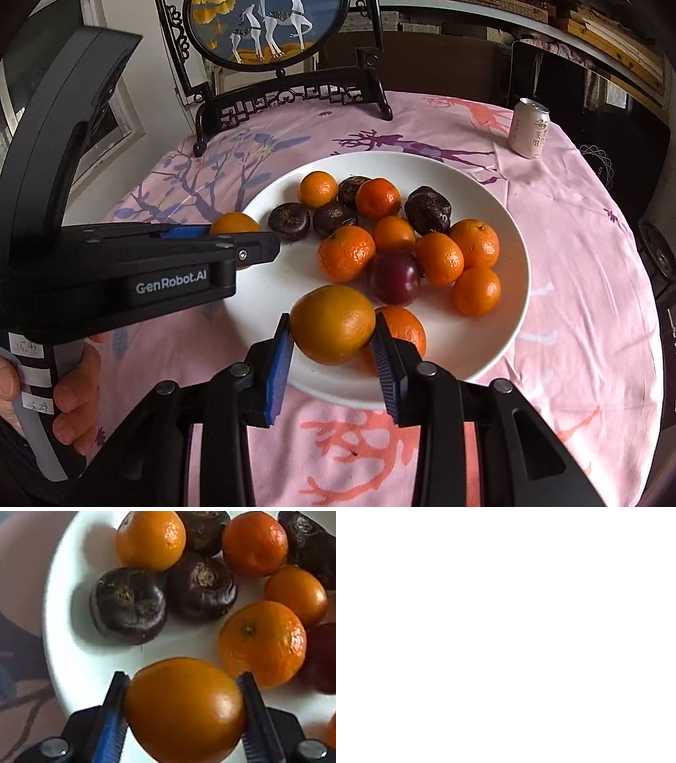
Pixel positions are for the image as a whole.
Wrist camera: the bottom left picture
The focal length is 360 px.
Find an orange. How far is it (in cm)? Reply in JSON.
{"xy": [185, 715], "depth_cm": 9.3}
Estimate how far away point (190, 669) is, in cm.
10.2
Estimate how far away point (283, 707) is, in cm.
18.6
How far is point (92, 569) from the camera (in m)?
0.194
